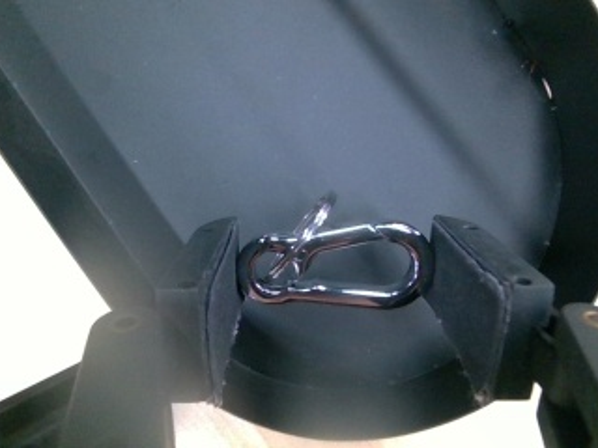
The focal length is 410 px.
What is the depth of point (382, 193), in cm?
13.8
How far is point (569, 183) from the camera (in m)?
0.132
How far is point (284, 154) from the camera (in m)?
0.137
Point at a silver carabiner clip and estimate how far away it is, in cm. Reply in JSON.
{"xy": [298, 247], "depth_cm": 9.7}
